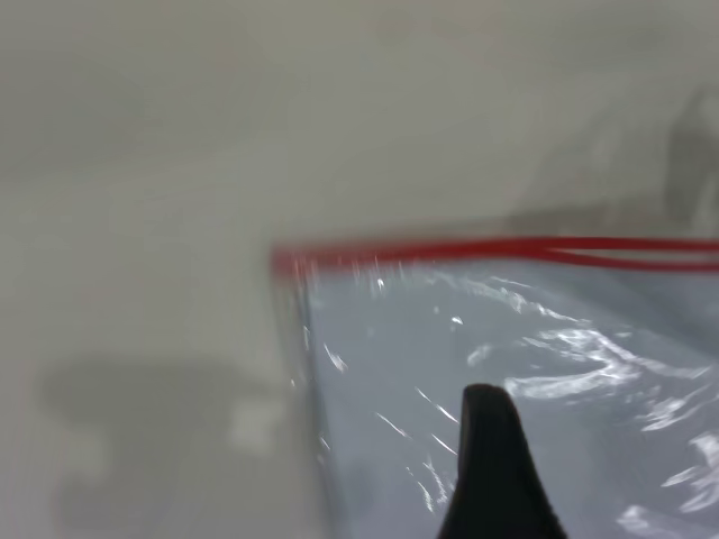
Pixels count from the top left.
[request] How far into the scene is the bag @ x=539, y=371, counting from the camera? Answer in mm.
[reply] about 412 millimeters
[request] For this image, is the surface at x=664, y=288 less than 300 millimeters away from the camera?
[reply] no
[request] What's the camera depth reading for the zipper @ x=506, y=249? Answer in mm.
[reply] about 423 millimeters
